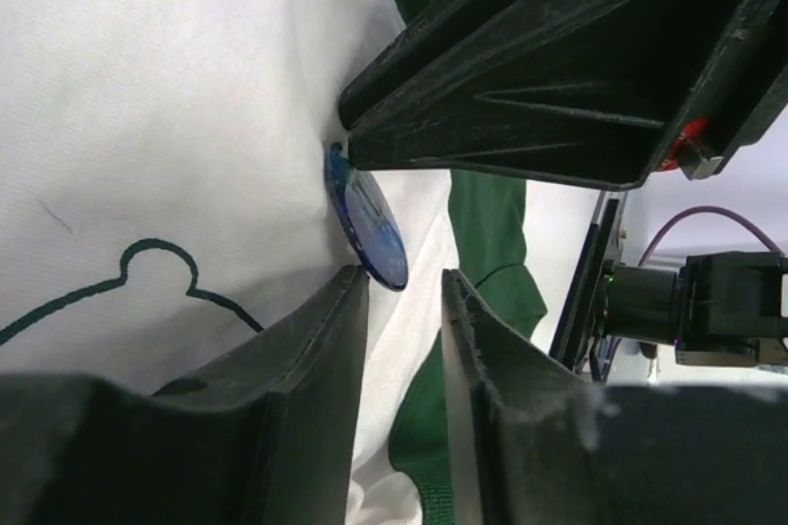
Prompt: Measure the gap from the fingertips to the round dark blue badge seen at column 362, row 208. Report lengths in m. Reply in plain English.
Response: The distance separating the round dark blue badge seen at column 362, row 208 from the fingertips is 0.024 metres.

